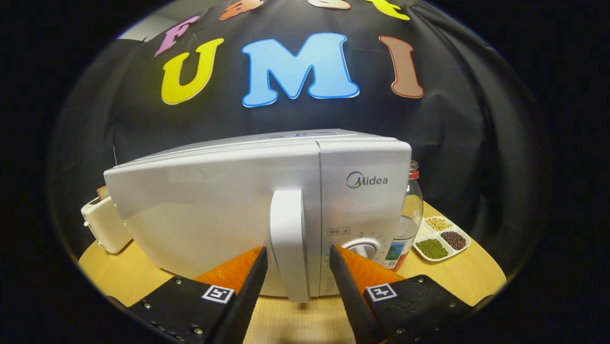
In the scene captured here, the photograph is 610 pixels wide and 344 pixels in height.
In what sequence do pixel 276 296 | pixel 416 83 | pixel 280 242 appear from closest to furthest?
1. pixel 280 242
2. pixel 276 296
3. pixel 416 83

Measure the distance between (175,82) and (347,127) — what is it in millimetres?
683

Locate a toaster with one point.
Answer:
(103, 223)

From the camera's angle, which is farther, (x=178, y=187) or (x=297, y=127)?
(x=297, y=127)

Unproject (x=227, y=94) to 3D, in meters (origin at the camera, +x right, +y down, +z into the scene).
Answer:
(-0.250, -0.293, 0.466)

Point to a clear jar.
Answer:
(406, 215)

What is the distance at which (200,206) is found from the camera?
116 mm

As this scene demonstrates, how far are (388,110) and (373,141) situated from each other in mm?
431

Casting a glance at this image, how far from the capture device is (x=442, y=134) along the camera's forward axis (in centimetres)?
42.1

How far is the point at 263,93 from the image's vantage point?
46.2 cm

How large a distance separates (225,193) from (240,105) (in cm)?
47.0

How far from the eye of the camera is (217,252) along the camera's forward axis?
134 mm

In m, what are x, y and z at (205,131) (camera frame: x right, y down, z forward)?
(-0.334, -0.160, 0.499)

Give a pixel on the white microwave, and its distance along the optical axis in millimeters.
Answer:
(254, 205), 116 millimeters

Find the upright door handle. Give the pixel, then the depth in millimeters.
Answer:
(289,242), 95 millimeters

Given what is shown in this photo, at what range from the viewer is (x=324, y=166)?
0.107 m

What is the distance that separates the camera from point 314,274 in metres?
0.146

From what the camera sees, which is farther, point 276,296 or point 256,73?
point 256,73

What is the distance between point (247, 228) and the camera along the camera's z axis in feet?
0.400

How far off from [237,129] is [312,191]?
1.558ft

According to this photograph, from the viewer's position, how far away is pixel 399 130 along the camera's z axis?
0.451 metres
